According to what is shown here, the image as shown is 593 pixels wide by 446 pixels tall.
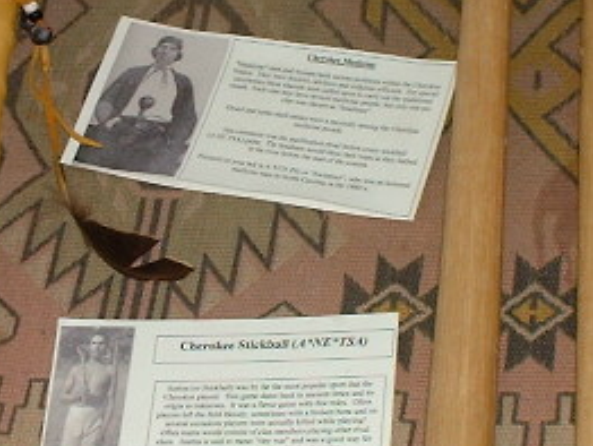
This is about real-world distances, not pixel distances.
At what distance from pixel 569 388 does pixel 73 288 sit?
0.33 meters

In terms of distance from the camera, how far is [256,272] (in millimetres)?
867

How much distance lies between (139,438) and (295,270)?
0.14 metres

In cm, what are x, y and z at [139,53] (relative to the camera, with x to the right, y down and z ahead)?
(-12, -12, 98)

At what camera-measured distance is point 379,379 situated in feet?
2.67

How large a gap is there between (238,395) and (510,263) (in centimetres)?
19

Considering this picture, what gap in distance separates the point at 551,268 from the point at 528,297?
0.08 ft

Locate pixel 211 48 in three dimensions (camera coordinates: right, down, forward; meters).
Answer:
(-0.06, -0.13, 0.97)

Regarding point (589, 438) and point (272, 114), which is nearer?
point (589, 438)

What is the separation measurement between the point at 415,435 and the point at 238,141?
25 centimetres

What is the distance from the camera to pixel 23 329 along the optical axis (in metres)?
0.88

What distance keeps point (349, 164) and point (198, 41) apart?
16 cm

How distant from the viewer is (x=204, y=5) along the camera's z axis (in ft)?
3.26

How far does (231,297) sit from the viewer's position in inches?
34.0

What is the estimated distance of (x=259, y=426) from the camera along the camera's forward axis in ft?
2.67

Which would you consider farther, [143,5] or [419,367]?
[143,5]

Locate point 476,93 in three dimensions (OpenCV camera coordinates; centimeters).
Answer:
(12, -8, 87)

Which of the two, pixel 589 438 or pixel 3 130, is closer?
pixel 589 438

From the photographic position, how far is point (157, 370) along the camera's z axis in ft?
2.78

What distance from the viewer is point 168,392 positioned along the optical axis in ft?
2.75

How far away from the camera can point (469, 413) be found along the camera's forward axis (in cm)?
76
